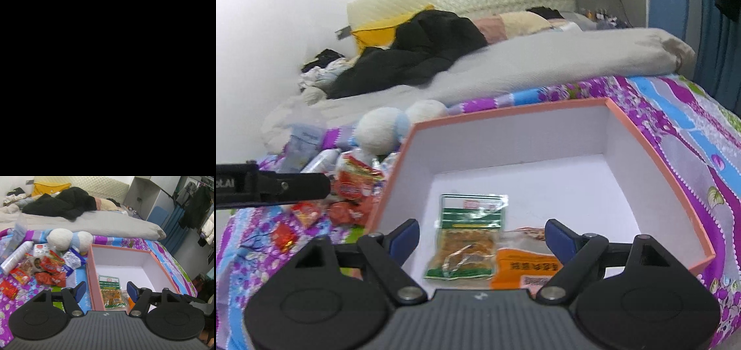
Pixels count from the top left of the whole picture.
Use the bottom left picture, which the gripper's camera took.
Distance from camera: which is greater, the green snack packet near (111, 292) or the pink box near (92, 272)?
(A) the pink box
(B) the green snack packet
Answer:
B
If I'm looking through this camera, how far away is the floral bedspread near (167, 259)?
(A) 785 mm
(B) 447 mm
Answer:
A
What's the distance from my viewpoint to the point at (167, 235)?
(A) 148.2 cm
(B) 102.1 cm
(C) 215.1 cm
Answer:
C
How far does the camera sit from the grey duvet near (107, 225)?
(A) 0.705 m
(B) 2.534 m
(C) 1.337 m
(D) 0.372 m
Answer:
A
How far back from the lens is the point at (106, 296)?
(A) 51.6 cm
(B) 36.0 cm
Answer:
B
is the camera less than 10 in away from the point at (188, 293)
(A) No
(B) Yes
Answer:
A
